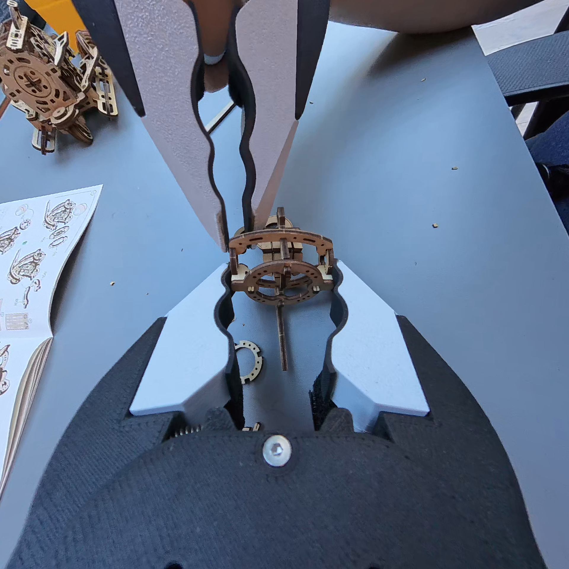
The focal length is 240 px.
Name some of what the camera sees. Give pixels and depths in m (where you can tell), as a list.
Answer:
- grey table (400, 215): 0.161 m
- instruction booklet (37, 261): 0.209 m
- finished wooden model (46, 83): 0.229 m
- loose half-ring (251, 360)
- thin axle (281, 335): 0.142 m

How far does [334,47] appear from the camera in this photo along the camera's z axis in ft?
0.771

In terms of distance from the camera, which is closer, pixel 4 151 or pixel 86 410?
pixel 86 410

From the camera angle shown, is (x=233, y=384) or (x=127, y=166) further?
(x=127, y=166)

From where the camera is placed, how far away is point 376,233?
0.160m

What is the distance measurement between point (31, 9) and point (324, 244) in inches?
27.06

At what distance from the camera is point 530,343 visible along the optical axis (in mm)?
122

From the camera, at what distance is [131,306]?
0.182 meters

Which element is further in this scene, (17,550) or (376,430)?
(376,430)

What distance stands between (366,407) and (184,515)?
0.045 meters

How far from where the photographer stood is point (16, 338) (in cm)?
19.3

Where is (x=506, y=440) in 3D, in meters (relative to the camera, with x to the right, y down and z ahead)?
(0.103, 0.073, 0.111)

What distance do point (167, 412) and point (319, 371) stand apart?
94mm

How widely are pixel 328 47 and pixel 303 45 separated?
201 mm

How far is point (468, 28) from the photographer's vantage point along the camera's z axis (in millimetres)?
205

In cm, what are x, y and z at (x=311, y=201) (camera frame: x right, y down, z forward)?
(2.0, -6.3, 18.0)

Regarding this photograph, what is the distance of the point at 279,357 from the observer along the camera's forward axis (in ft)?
0.479

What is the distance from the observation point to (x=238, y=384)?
8.3 cm
